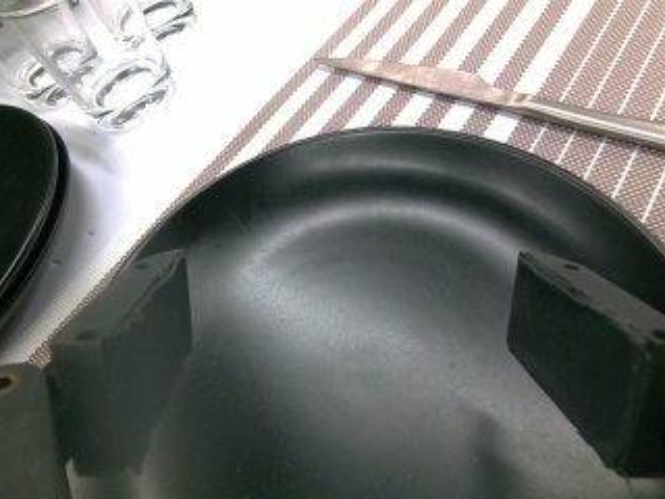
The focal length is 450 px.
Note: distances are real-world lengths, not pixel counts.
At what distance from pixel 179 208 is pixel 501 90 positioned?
0.555 ft

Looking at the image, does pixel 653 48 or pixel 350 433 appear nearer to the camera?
pixel 350 433

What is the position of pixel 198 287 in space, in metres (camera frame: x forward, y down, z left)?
(0.191, 0.017, 0.058)

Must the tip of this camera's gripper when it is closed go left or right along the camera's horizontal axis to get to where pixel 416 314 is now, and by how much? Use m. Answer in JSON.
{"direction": "right", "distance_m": 0.028}

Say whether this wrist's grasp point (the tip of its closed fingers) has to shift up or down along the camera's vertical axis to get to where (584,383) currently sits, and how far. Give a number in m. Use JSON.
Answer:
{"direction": "down", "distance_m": 0.017}

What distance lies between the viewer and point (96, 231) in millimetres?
240

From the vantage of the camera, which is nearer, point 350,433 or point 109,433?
point 109,433

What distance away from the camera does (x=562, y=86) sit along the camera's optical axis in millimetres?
228

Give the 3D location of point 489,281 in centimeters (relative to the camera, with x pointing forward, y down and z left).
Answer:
(17.0, 1.2, -5.8)

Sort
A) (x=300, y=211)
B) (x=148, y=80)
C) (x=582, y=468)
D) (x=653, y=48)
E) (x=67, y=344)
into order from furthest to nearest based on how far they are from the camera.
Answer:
(x=148, y=80) > (x=653, y=48) > (x=300, y=211) > (x=582, y=468) > (x=67, y=344)

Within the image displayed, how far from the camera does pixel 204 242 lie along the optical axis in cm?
19.7

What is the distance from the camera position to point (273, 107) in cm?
26.6

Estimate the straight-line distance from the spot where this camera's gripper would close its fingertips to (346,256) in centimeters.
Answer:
7.7

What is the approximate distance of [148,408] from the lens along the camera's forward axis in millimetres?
77

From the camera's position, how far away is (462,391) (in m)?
0.15

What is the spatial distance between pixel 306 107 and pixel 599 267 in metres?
0.17

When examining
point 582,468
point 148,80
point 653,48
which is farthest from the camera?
point 148,80

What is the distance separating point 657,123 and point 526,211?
0.269 feet

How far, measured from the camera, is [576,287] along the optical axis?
83 millimetres

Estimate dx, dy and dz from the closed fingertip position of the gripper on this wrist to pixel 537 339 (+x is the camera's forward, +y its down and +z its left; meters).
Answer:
(-0.019, 0.012, -0.038)

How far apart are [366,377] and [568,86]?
176mm

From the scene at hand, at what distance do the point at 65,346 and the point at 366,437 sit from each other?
11.2 centimetres

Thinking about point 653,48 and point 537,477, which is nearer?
point 537,477

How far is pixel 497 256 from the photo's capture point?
17.4cm

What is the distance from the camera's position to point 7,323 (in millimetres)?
217

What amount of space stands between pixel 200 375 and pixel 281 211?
0.08 meters

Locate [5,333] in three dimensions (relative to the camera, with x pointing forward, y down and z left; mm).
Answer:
(214, 42, 162)
